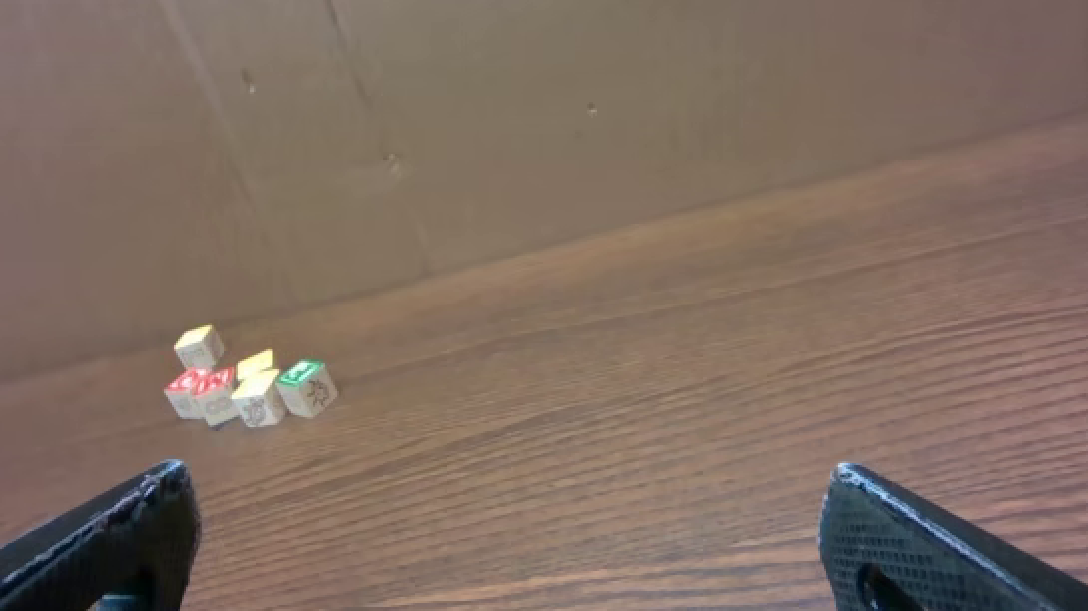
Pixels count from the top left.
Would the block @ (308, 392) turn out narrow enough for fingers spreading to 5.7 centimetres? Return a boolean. True
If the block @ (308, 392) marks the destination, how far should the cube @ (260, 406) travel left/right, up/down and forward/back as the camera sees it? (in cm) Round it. Right: 4 centimetres, up: 1 centimetre, back: 1 centimetre.
